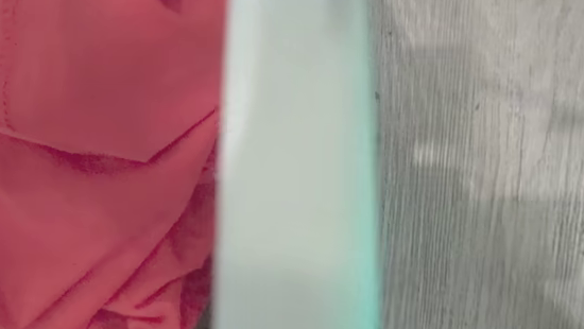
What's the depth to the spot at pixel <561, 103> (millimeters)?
290 mm

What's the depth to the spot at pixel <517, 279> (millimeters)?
296 mm

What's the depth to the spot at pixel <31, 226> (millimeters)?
133 mm

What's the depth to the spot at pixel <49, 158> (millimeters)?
130 mm

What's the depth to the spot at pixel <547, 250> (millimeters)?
294 mm

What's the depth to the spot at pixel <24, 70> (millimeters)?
112 mm

